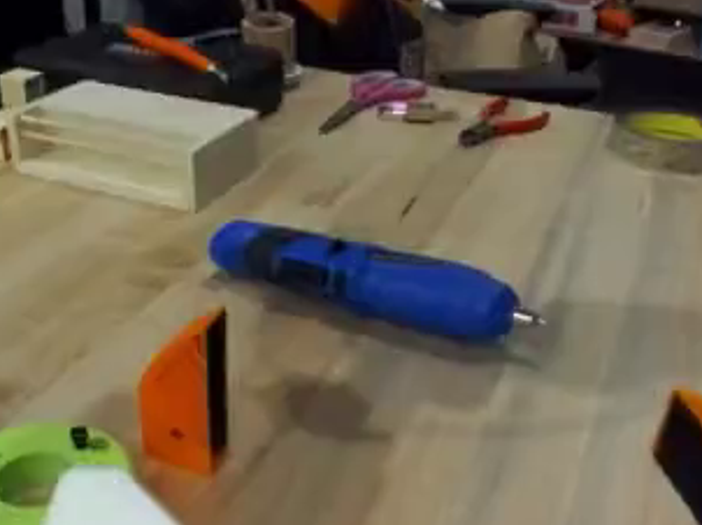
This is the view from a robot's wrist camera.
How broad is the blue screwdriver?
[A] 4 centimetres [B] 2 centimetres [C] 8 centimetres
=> A
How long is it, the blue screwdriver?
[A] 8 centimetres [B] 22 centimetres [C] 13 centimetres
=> B
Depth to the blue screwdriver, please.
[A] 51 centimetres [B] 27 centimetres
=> A
